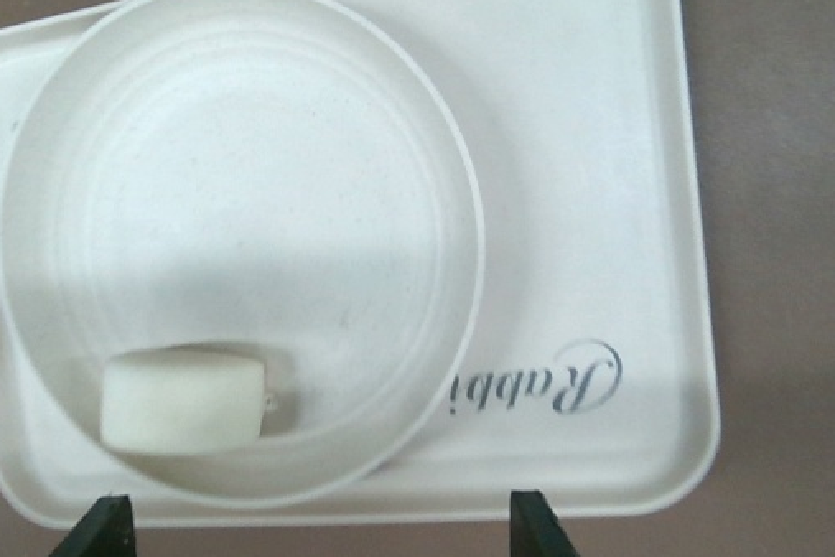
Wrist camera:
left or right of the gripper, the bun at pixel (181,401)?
left
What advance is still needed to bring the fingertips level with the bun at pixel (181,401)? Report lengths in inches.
3.4 inches
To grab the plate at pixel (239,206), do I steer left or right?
left
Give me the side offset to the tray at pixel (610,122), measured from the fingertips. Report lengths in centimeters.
10.1 centimeters to the right
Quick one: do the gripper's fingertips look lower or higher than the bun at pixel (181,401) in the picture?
lower
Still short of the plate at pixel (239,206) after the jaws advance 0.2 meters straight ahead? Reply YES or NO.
NO
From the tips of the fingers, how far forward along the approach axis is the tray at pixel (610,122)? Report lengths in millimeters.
79 millimeters
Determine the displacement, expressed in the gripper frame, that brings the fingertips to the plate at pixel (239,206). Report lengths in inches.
1.6 inches to the left, 3.0 inches up, 4.3 inches forward
